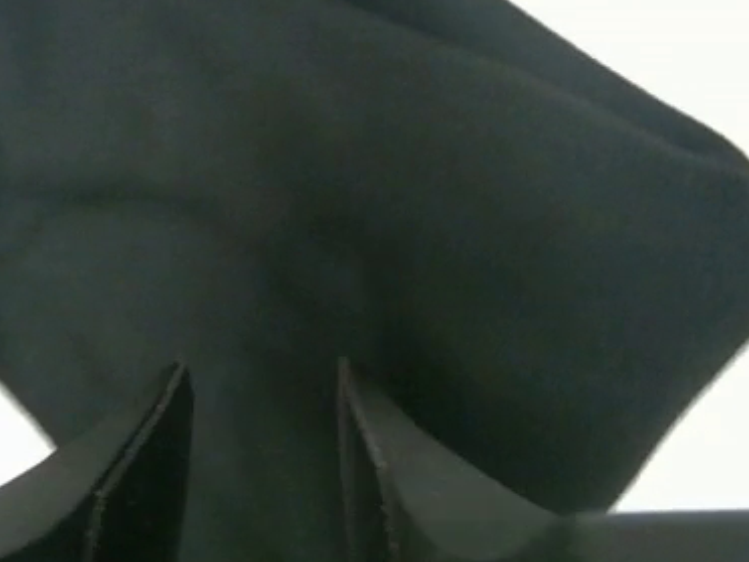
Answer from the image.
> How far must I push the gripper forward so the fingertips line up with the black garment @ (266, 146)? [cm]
Roughly 4.7 cm ahead of the tips.
